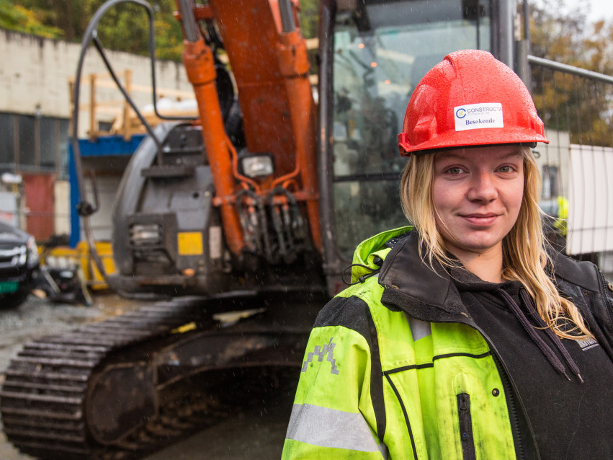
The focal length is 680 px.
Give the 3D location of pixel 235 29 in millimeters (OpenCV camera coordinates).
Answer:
(-422, -1187, 4009)

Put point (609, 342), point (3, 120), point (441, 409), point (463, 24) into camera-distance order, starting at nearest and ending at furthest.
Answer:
point (441, 409) → point (609, 342) → point (463, 24) → point (3, 120)

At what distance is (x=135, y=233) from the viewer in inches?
173

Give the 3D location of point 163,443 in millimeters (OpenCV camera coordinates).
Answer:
(-971, 1449, 4621)

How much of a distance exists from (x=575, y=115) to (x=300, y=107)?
1.65 metres

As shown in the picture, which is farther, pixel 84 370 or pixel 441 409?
pixel 84 370

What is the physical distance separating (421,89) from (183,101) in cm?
955

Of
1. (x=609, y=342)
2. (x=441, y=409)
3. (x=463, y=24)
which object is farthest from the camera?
(x=463, y=24)

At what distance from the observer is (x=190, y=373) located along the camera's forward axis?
4646 mm

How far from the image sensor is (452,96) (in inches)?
59.6

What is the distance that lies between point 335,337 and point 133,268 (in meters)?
3.29

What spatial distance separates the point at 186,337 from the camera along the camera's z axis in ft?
15.4

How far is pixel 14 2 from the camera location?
27.6m

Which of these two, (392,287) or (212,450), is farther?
(212,450)

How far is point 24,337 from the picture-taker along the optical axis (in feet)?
26.1

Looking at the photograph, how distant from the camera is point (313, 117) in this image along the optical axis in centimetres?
436

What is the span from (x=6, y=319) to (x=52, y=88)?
1323cm

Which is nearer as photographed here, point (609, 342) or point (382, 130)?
point (609, 342)

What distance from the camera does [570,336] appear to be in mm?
1542

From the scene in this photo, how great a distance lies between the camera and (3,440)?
4.71 m

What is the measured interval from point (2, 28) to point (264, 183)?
59.7 feet

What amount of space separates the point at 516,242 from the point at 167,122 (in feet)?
12.4

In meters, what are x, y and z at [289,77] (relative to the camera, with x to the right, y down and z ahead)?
(-0.10, -0.90, 4.00)
